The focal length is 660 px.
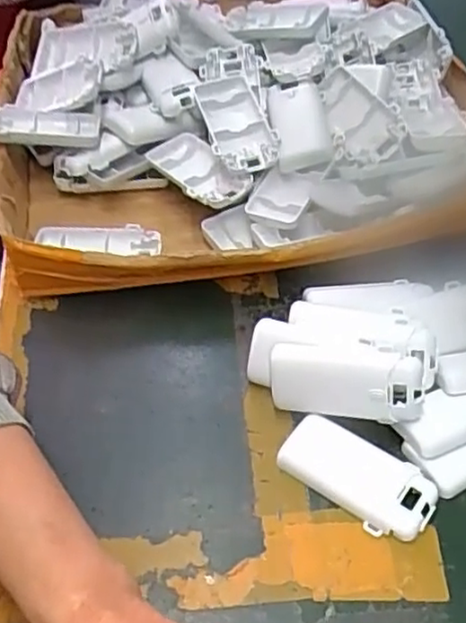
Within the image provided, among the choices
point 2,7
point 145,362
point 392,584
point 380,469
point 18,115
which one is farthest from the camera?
point 2,7

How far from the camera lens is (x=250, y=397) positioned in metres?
0.442

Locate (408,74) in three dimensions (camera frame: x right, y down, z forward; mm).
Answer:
(157, -210, 598)

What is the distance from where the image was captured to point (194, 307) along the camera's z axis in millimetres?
502

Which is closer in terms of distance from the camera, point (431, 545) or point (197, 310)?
point (431, 545)

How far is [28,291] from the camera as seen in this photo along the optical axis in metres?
0.493

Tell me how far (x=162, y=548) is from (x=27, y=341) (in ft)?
0.612

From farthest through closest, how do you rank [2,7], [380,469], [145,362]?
[2,7]
[145,362]
[380,469]

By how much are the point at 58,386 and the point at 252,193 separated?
20.2cm

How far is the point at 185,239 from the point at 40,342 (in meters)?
0.138

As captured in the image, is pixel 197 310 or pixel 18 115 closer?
pixel 197 310

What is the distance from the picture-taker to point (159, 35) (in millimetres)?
584

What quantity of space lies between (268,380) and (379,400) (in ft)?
0.254

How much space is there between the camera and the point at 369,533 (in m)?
0.377

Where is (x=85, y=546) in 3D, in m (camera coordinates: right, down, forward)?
(-0.069, 0.109, 0.307)

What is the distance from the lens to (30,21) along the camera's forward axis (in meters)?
0.646

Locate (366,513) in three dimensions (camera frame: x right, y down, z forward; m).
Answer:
(0.078, 0.118, 0.380)

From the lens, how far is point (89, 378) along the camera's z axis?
45.9 centimetres

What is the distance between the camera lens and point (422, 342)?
0.419 m

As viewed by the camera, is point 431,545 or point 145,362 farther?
point 145,362

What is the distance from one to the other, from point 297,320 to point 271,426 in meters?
0.072

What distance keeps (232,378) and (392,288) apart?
0.130 m

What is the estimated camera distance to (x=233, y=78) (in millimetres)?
552
